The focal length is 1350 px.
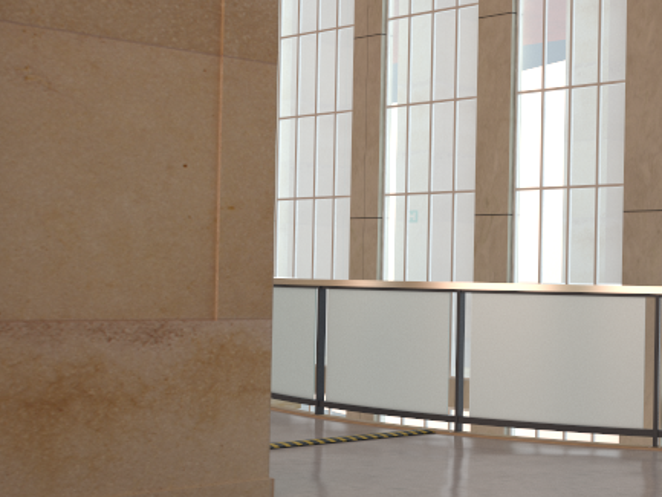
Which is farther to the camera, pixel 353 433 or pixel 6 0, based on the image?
pixel 353 433

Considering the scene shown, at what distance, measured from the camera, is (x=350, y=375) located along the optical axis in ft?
55.7

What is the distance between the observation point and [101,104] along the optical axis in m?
10.1

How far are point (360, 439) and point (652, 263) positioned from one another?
308 inches

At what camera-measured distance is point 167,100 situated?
10446 millimetres

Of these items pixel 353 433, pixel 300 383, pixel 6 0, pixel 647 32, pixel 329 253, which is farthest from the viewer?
pixel 329 253

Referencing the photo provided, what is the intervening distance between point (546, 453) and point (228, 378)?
4577mm

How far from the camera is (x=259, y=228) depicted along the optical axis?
1097 centimetres

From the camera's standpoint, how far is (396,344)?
53.7 ft

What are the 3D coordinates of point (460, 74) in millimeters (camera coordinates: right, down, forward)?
(2355, -3153, 24404)

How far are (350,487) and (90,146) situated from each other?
375 cm

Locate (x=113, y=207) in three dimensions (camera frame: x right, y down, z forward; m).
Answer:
(-1.58, -0.30, 10.14)

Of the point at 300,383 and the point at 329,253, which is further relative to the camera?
the point at 329,253

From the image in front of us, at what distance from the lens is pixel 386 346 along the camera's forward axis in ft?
54.2

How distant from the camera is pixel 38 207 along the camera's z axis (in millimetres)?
9745

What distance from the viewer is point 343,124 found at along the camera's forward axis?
26.8 m

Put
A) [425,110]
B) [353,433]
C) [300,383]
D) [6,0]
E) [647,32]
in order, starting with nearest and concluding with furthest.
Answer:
1. [6,0]
2. [353,433]
3. [300,383]
4. [647,32]
5. [425,110]

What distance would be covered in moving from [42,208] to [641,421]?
751cm

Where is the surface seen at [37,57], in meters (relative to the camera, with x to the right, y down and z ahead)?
(-2.05, -1.34, 9.74)

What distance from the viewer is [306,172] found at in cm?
2762

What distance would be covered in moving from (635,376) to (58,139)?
737cm

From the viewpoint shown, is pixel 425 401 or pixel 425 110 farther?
pixel 425 110

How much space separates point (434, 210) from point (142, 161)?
14.9 metres
